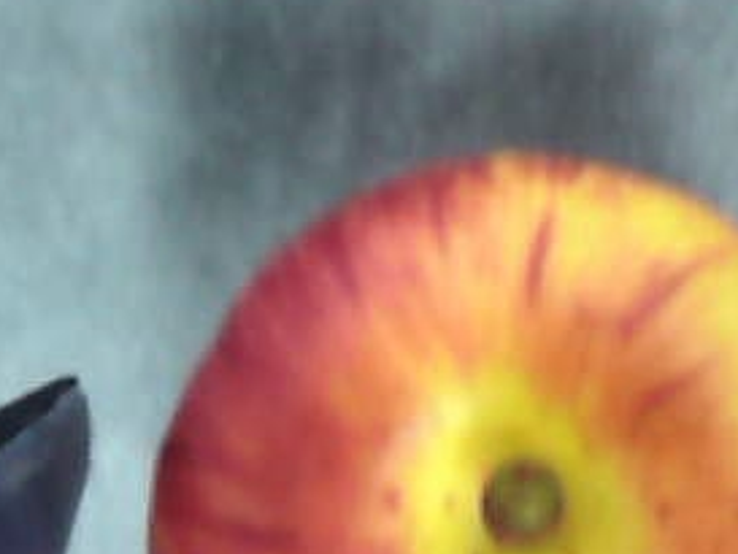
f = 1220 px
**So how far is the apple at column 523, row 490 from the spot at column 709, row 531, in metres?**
About 0.017 m.

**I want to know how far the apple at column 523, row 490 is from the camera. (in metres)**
About 0.109 m.

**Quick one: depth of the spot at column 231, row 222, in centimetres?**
About 17.5 cm.

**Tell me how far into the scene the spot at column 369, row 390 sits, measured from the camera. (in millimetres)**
About 110 mm.

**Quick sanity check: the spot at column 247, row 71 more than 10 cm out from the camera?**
Yes.

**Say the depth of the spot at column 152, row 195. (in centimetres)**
About 17.7 cm.

